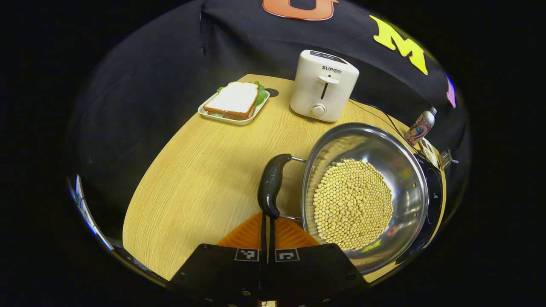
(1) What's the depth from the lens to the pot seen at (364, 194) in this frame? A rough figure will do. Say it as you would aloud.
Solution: Seven inches
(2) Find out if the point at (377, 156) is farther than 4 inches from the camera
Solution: Yes
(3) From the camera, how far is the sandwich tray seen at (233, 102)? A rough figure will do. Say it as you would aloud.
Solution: Ten inches
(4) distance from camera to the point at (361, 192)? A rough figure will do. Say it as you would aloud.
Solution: Seven inches
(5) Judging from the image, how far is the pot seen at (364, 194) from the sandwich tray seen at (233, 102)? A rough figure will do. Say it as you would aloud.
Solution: Twelve inches
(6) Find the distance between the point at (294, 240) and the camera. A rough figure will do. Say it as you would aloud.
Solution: Three inches
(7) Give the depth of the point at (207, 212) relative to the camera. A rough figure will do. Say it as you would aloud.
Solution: Six inches
